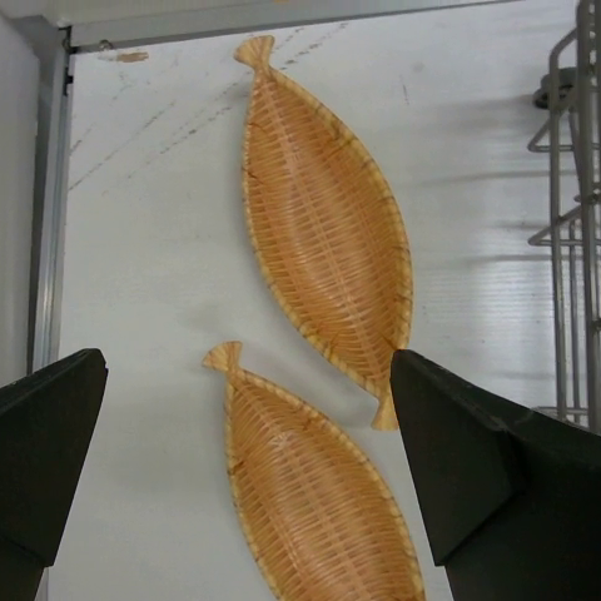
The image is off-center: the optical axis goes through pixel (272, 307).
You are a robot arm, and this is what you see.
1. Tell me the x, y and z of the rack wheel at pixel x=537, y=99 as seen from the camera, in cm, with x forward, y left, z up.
(34.3, -18.8, 14.7)
